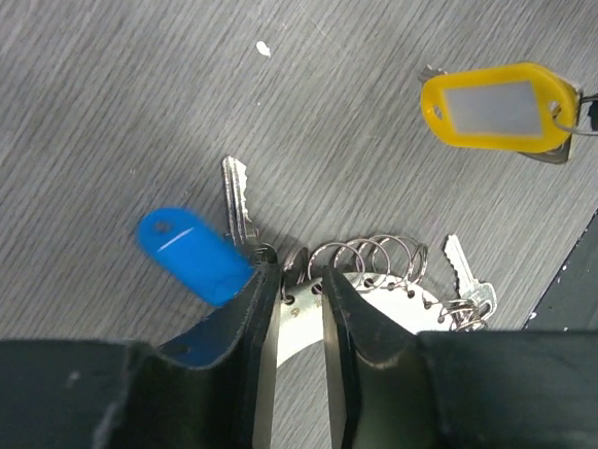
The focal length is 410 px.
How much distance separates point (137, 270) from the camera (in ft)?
0.469

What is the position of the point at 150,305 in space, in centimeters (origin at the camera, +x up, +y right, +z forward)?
(-2.9, -5.4, 14.7)

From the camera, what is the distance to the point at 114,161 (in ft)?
0.437

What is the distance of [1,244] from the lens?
128mm

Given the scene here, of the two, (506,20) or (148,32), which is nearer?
(148,32)

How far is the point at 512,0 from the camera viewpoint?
0.168 m

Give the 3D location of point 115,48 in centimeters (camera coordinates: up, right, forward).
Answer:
(5.5, -5.7, 12.6)

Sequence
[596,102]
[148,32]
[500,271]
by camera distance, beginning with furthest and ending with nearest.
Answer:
[500,271], [148,32], [596,102]

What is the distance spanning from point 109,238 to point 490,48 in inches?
6.68

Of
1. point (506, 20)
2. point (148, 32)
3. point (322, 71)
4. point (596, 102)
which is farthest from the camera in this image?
point (506, 20)

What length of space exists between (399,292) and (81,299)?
4.88 inches

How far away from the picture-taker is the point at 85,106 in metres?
0.127

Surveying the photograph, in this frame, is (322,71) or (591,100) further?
(322,71)

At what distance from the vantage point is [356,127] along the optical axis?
0.158 meters

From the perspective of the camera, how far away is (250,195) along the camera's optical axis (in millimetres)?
150

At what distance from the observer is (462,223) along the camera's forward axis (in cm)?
18.5

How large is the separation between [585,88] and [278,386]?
0.202m

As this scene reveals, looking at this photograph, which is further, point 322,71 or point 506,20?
point 506,20

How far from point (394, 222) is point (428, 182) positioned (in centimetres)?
2.3

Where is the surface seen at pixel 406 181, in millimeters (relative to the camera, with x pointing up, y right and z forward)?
(18, 45, 170)

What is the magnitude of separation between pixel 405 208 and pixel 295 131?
2.32 inches

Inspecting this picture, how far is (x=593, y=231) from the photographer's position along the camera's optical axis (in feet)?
0.706

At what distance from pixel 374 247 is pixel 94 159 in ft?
0.364
